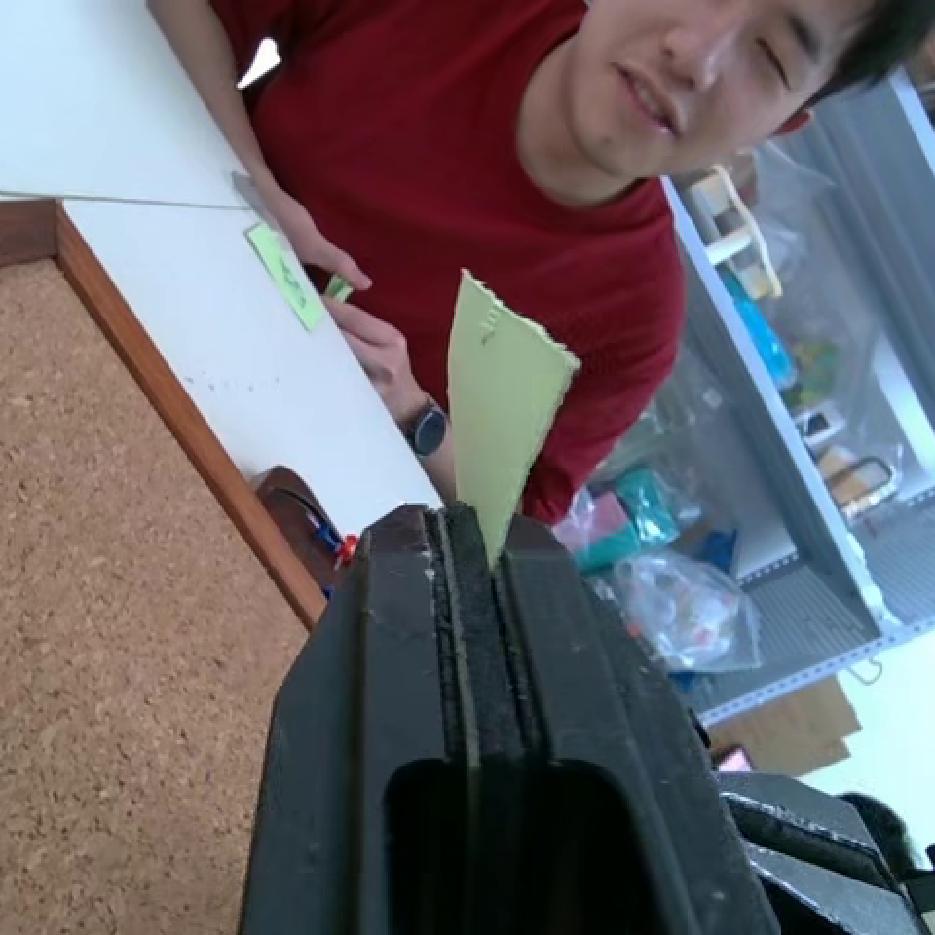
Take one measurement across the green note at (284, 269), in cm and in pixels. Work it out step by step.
Actual size ≈ 8.3 cm
Edge pixels: (257, 224), (316, 322)
Apparent size = √((316 - 257)² + (322 - 224)²) = 114 px
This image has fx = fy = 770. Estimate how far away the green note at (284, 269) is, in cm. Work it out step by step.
Depth = focal length × actual size / apparent size = 770 × 8.3 / 114 = 56.1 cm
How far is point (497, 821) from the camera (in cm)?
5.9
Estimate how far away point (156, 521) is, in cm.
23.2
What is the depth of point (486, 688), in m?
0.063
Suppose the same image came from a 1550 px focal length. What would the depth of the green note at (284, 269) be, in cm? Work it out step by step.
Depth = focal length × actual size / apparent size = 1550 × 8.3 / 114 = 112.9 cm
